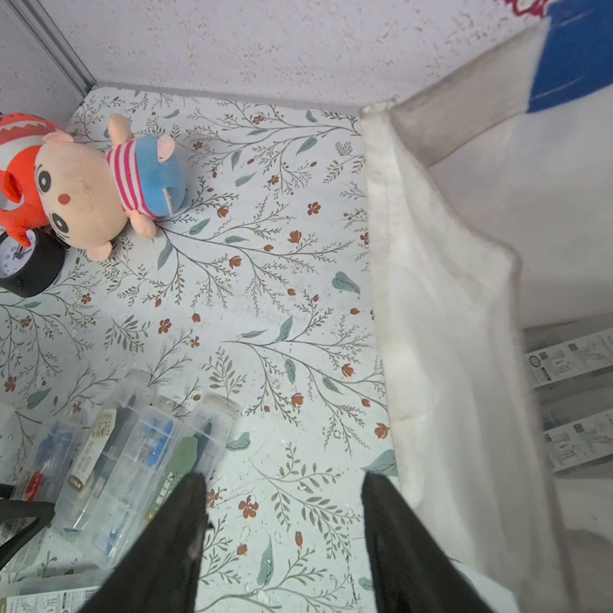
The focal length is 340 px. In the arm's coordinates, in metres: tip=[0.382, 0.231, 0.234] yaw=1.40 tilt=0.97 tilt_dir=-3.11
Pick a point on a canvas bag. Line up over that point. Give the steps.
Canvas bag: pixel (593, 212)
Spot straight below the gripper: (356, 491)
Offset right in the picture ≈ 0.166 m
Offset up in the picture ≈ 0.145 m
Picture right, in the arm's axes = (cos(yaw), sin(yaw)) = (cos(1.40), sin(1.40)) = (0.170, 0.985)
Picture up, in the arm's axes = (-sin(yaw), cos(yaw)) = (-0.985, 0.170)
Move = offset right × picture right + offset up × picture up = 0.166 × (0.170, 0.985) + 0.145 × (-0.985, 0.170) = (-0.115, 0.188) m
New position = tip + move = (0.382, 0.231) + (-0.115, 0.188) = (0.267, 0.419) m
Length of the move = √((-0.115)² + 0.188²) = 0.220 m
Lined up already (within 0.02 m)? 0.220 ≥ 0.02, so no
